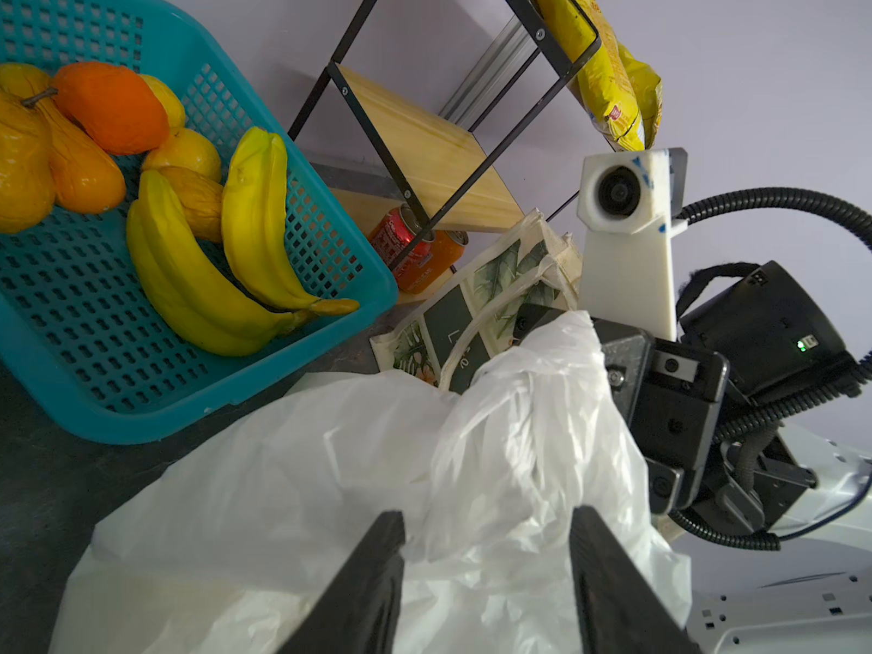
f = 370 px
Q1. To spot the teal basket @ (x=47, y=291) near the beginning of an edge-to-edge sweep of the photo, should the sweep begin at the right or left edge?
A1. left

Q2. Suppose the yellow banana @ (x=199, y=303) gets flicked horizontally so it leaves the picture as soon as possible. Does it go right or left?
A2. left

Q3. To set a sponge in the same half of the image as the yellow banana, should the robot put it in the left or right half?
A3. left

